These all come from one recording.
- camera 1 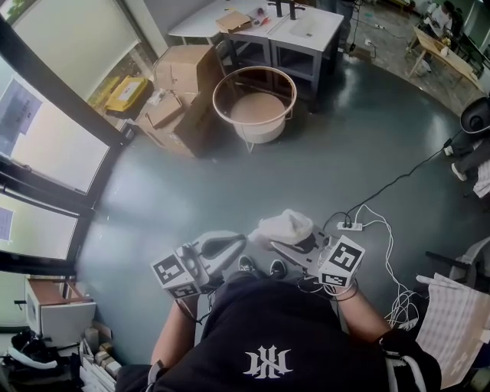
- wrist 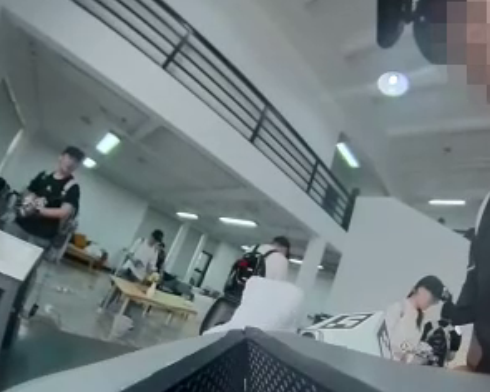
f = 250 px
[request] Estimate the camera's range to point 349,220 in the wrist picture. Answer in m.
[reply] 5.51 m
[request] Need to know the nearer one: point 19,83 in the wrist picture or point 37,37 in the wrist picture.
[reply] point 37,37 in the wrist picture
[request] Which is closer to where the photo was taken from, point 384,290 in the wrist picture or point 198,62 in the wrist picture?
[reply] point 198,62 in the wrist picture
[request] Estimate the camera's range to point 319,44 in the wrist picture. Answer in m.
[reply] 4.53 m
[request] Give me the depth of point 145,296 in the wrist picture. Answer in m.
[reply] 3.05 m
